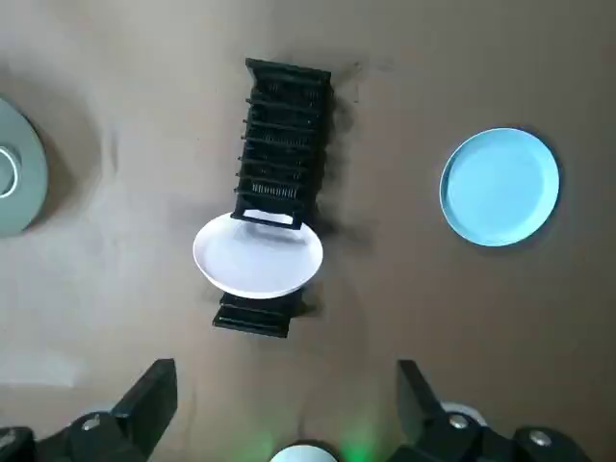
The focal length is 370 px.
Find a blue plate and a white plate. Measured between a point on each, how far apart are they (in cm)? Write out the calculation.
Blue plate: at (499, 180), depth: about 59.4 cm
White plate: at (251, 260), depth: about 55.0 cm
Gap in the image plane: about 40.8 cm
Depth gap = 59.4 - 55.0 = 4.4 cm
Straight-line distance = sqrt(gap in the image plane^2 + depth gap^2) = sqrt(40.8^2 + 4.4^2) = 41.0 cm
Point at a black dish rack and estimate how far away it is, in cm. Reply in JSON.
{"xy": [287, 122], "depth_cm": 55.9}
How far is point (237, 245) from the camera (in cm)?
56.9
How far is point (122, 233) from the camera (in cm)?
64.1
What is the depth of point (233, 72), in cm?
58.5
